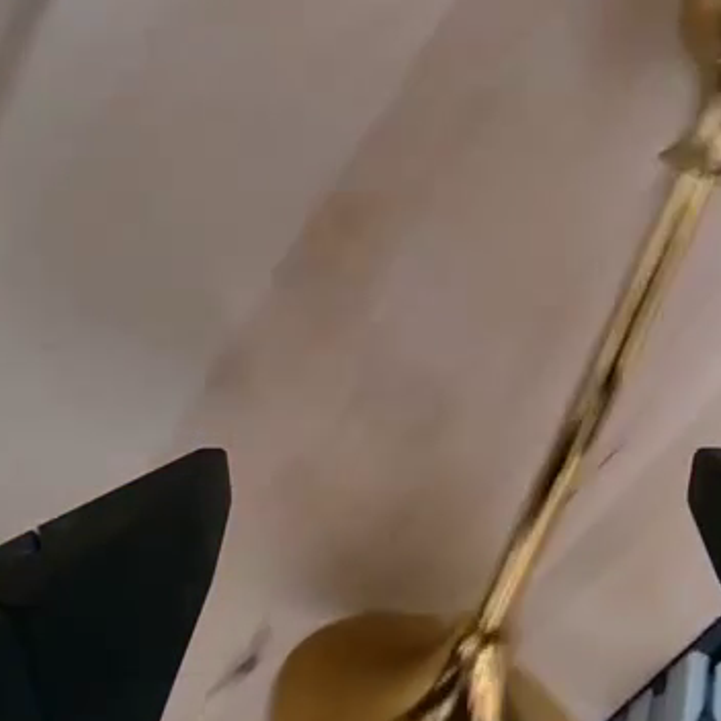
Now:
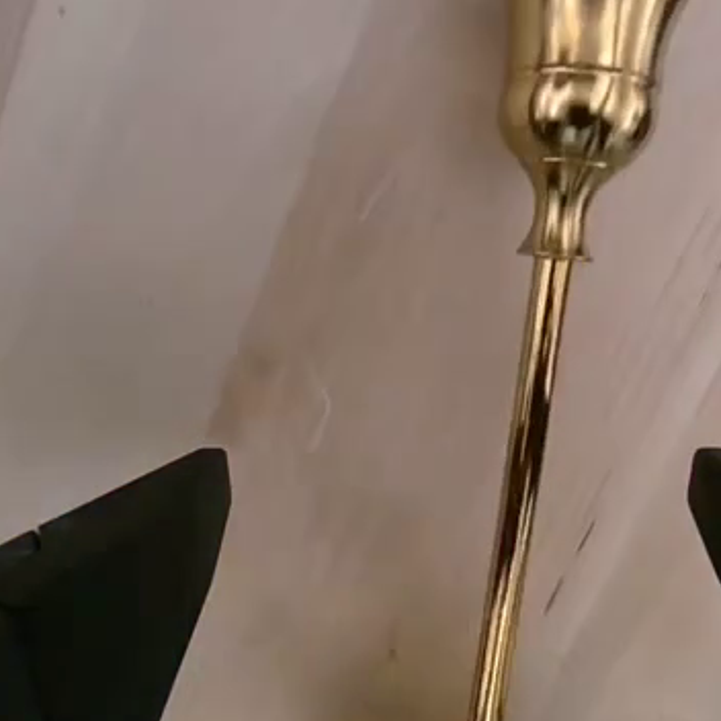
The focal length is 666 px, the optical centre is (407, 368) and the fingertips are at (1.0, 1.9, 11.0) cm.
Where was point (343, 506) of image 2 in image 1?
[389, 387]
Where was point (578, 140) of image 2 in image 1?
out of view
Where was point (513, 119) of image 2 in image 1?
[702, 3]
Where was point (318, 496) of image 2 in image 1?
[368, 371]
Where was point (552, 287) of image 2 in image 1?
[683, 211]
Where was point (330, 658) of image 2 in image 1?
[337, 534]
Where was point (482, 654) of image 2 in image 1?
[496, 575]
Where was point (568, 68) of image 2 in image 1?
out of view
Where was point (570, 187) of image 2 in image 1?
out of view
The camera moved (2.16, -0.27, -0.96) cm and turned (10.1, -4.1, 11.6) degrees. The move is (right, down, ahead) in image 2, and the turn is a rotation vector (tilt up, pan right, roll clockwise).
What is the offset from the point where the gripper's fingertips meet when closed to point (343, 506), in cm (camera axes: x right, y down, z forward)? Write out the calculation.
Same point in image 1: (389, 387)
Lens distortion: small
With the camera's turn undone = (389, 387) rotated by (-10.1, 4.1, -11.6) degrees = (453, 504)
Disparity in x = 453 - 343 = 110 px
Pixels from centre = 453 - 407 = 46 px
Depth = (focal length · move right - pixels from centre · move ahead) / disparity = (666 · 2.16 - 46 · (-0.96)) / 110 = (1438.56 - (-44.16)) / 110 = 1482.72 / 110 = 13.5 cm
Right of the camera = (x - centre x) · depth / focal length = (343 - 407) · 13.5 / 666 = -1.3 cm
Down from the camera = (y - centre y) · depth / focal length = (506 - 368) · 13.5 / 666 = 2.8 cm
Offset = (right, down, depth) - fingertips = (-1.3, 2.8, 13.5) - (1.0, 1.9, 11.0) = (-2.3, 0.9, 2.5) cm
If I closed now, would that point be between the fingertips? no
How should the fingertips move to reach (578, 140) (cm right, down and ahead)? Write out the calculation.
Same point in image 1: out of view, so can't triangulate
Depth by eye ≈ 10.4 cm
Right of the camera = (x - centre x) · depth / focal length = (578 - 407) · 10.4 / 666 = 2.7 cm
Down from the camera = (y - centre y) · depth / focal length = (140 - 368) · 10.4 / 666 = -3.6 cm
Offset = (right, down, depth) - fingertips = (2.7, -3.6, 10.4) - (1.0, 1.9, 11.0) = (1.7, -5.5, -0.6) cm
If I closed now, would that point be between the fingertips? no
